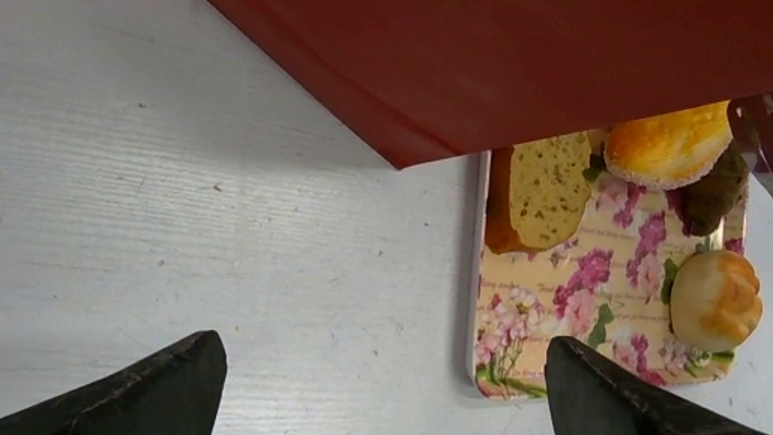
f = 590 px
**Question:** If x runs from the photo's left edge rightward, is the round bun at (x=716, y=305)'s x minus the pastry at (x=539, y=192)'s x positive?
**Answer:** yes

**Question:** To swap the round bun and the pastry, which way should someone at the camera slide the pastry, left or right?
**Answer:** right

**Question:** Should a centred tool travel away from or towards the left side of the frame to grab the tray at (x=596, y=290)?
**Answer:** away from

